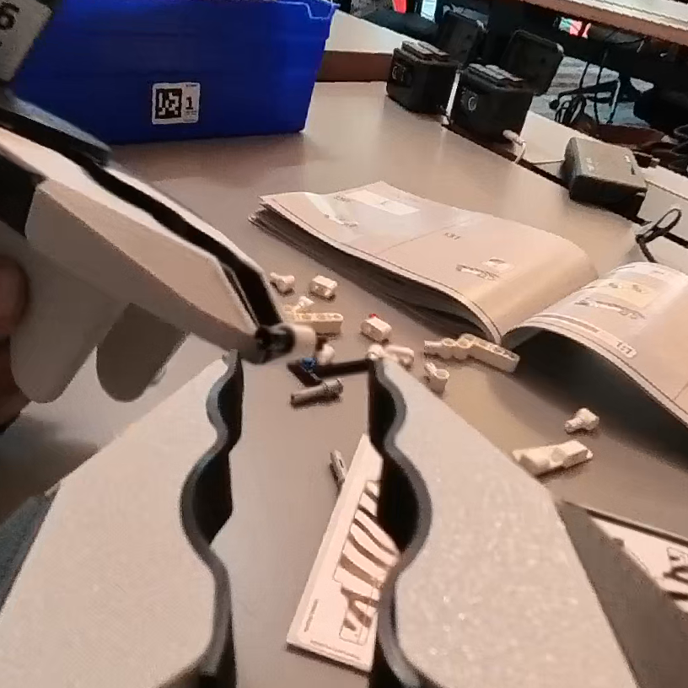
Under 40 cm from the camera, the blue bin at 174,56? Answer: no
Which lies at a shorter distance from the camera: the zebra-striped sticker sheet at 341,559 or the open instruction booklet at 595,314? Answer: zebra-striped sticker sheet
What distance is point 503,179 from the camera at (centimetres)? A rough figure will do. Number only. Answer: 63
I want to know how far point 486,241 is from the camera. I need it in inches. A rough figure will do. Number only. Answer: 17
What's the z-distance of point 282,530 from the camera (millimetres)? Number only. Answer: 233
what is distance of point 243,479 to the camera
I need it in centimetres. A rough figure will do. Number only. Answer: 25
